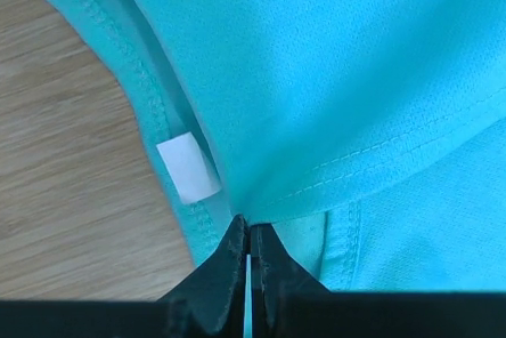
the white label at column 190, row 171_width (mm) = 15
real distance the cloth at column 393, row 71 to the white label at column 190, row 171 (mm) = 82
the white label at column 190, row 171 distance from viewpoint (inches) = 7
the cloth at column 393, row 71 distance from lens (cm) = 16
